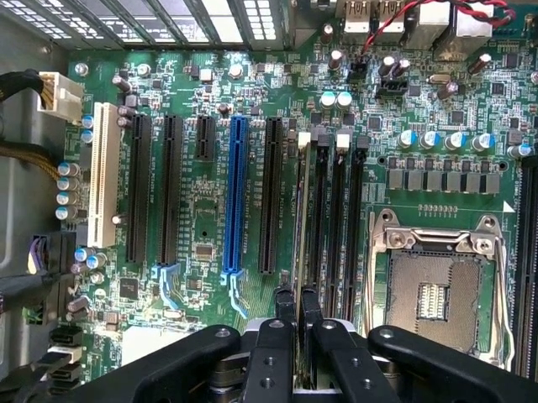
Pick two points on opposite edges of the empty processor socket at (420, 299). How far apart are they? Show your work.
Actual size ≈ 4.7 cm
Edge pixels: (389, 297), (475, 303)
Size in the image = √((475 - 389)² + (303 - 297)²) = 86 px
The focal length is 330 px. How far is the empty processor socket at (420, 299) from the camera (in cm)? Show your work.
Depth = focal length × actual size / size in the image = 330 × 4.7 / 86 = 18.0 cm
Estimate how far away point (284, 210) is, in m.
0.196
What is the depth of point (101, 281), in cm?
20.9
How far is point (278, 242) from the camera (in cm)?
19.7
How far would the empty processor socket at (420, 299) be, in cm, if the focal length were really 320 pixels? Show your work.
Depth = focal length × actual size / size in the image = 320 × 4.7 / 86 = 17.5 cm
